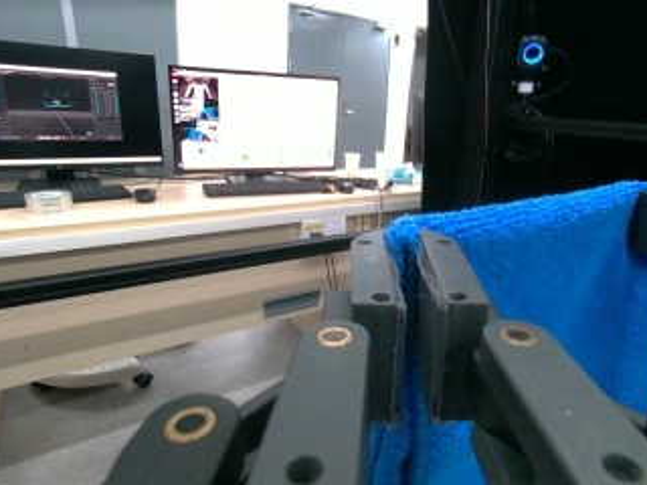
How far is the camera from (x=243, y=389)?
5.424 ft

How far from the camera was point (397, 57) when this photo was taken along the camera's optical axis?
16.118 ft

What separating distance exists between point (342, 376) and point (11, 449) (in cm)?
172.9

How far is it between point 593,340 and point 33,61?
1579mm

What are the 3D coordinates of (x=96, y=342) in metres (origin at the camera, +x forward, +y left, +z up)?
(1.240, 0.617, -0.273)

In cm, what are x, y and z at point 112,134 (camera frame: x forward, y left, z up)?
(145.4, 67.3, 34.7)

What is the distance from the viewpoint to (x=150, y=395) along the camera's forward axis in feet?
5.318

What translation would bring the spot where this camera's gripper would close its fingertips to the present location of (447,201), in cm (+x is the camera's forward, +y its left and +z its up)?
(126.8, -38.1, 14.0)

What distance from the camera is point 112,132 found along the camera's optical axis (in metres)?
1.453

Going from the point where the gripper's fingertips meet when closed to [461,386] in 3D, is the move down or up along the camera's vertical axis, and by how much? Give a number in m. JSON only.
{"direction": "down", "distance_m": 0.019}

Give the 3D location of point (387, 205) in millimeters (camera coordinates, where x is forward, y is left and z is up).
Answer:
(1583, -233, 136)

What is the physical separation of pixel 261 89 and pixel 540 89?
3.035ft

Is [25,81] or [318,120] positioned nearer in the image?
[25,81]

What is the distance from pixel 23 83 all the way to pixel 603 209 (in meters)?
1.570

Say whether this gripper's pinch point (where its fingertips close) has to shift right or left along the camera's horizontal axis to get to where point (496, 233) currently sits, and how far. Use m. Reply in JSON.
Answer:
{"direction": "right", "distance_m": 0.030}

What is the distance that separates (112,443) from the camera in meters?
1.402

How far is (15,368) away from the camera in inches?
45.70

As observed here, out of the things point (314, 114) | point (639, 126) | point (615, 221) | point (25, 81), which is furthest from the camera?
point (314, 114)

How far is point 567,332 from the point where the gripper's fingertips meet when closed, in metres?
0.099

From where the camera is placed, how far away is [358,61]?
4687mm

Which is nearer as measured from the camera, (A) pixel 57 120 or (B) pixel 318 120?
(A) pixel 57 120

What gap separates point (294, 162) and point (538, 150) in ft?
2.887

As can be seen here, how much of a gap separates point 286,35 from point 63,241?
3.726 m

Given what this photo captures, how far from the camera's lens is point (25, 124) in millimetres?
1344

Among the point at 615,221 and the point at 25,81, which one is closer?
the point at 615,221

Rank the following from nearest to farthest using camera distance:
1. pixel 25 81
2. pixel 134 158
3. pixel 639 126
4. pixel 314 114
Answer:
1. pixel 639 126
2. pixel 25 81
3. pixel 134 158
4. pixel 314 114

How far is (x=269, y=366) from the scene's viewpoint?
179.4 cm
